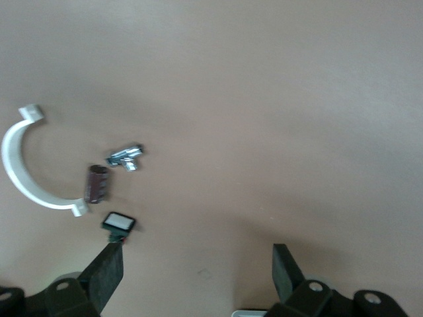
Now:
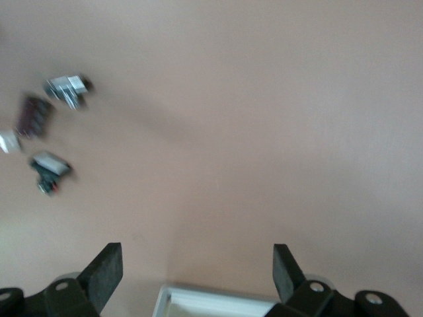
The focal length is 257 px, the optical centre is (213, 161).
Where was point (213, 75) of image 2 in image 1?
[255, 122]
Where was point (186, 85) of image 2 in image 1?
[231, 135]
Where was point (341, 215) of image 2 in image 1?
[396, 228]
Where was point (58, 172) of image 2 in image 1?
[125, 227]
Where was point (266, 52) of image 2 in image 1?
[303, 94]
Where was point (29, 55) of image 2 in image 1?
[86, 132]
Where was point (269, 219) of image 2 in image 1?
[325, 240]
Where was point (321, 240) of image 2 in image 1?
[379, 253]
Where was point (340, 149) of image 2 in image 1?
[388, 169]
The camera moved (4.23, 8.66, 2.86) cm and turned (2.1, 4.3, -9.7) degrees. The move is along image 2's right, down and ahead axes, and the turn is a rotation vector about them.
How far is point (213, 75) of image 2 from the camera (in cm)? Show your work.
In image 1: (255, 122)
Lens distortion: small
Corrected for the turn = (255, 122) rotated by (-2.1, -4.3, 9.7) degrees = (240, 138)
Parallax in y = 138 − 75 = 63 px
Pixels from centre = 138 − 161 = -23 px
Depth = (focal length × move down − pixels from centre × move ahead) ÷ parallax = (257 × 8.66 − (-23) × 2.86) ÷ 63 = (2225.62 − (-65.78)) ÷ 63 = 2291.4 ÷ 63 = 36.4 cm
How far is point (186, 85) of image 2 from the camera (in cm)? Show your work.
In image 1: (231, 135)
Lens distortion: small
Corrected for the turn = (231, 135) rotated by (-2.1, -4.3, 9.7) degrees = (215, 146)
Parallax in y = 146 − 85 = 61 px
Pixels from centre = 146 − 161 = -15 px
Depth = (focal length × move down − pixels from centre × move ahead) ÷ parallax = (257 × 8.66 − (-15) × 2.86) ÷ 61 = (2225.62 − (-42.9)) ÷ 61 = 2268.52 ÷ 61 = 37.2 cm
